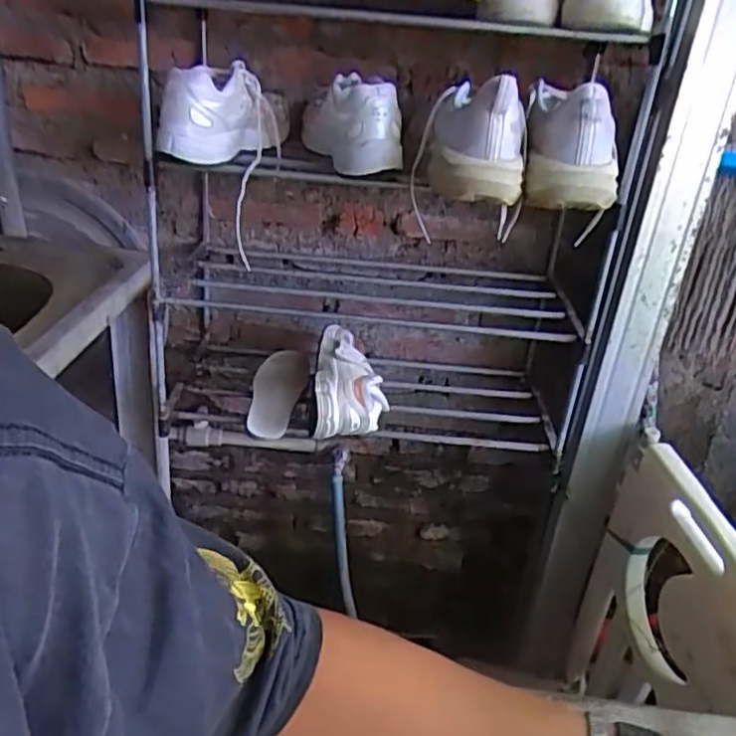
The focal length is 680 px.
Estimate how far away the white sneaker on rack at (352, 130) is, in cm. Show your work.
Opposite edges: (353, 71), (353, 176)
Actual size ≈ 13.2 cm
Size in the image = 176 − 71 = 105 px
Distance = focal length × actual size ÷ size in the image = 680 × 13.2 ÷ 105 = 85.5 cm
